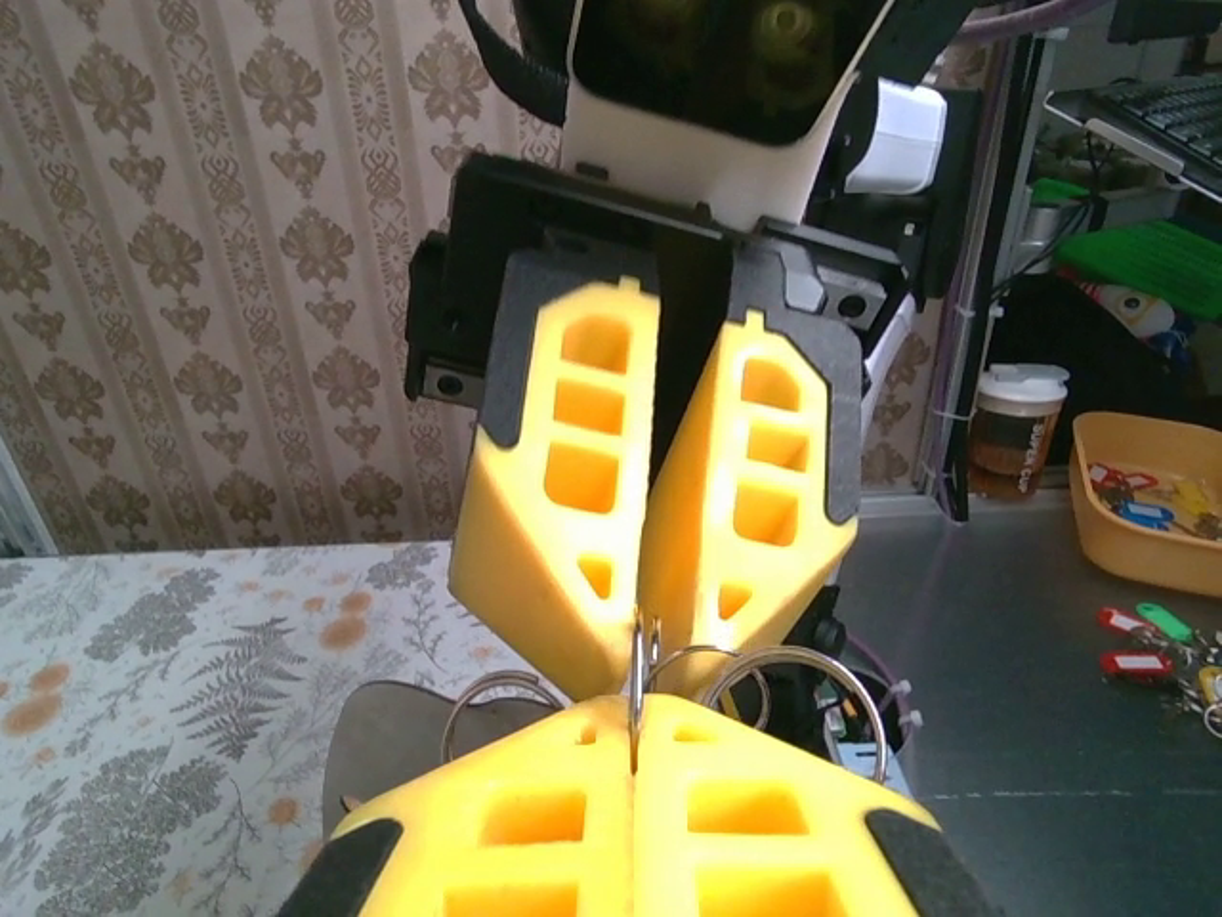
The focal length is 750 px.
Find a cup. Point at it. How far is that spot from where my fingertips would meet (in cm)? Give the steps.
Where the fingertips would meet: pixel (631, 732), depth: about 9.4 cm
Cup: pixel (1020, 400), depth: about 75.1 cm
Ahead = object depth - fingertip depth = 75.1 - 9.4 = 65.7 cm
Right of the fingertips: about 40.8 cm
Down from the fingertips: about -9.5 cm
Distance = sqrt(ahead^2 + right^2 + down^2) = sqrt(65.7^2 + 40.8^2 + (-9.5)^2) = 77.9 cm
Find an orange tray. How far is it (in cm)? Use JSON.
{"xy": [1117, 440], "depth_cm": 83.3}
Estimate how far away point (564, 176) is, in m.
0.139
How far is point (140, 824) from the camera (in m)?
0.501
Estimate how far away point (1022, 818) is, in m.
0.488
